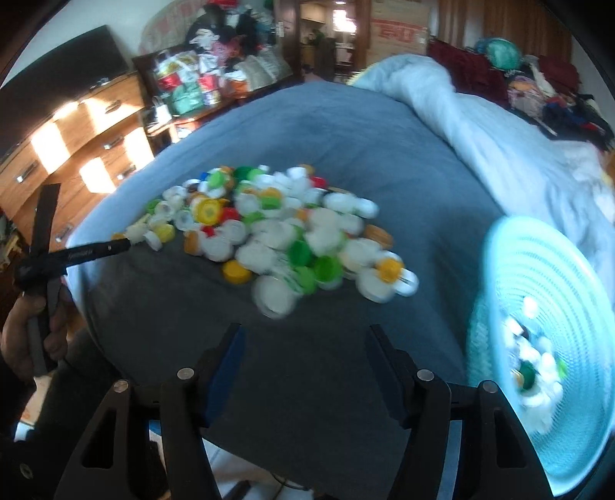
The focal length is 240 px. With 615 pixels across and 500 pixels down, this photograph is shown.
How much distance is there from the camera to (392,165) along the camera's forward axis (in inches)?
17.40

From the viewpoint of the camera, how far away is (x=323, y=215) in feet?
0.93

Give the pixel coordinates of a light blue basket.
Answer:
(545, 346)

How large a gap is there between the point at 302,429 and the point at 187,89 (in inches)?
63.43

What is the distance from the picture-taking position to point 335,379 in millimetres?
202

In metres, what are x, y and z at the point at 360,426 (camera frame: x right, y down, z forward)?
(0.052, 0.145, 0.174)

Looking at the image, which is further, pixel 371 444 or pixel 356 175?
pixel 356 175

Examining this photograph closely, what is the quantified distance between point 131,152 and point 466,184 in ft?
4.32

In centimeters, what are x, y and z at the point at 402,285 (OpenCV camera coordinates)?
(11.2, 2.1, 25.0)

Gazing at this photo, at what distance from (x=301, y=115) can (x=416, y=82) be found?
0.50 meters

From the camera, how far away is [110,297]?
0.800 feet

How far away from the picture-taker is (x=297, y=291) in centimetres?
24.2

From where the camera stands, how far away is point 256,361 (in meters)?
0.21

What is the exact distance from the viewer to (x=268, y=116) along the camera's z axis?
61.6 cm

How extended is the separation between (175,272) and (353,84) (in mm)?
1235

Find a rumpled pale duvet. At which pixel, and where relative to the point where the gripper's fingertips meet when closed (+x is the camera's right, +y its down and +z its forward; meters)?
[480, 127], offset (0.550, -0.469, 0.352)

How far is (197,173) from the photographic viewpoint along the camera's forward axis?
0.42 m

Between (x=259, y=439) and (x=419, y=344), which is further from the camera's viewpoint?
(x=419, y=344)

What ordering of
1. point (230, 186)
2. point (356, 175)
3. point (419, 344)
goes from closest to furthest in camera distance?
point (419, 344) < point (230, 186) < point (356, 175)
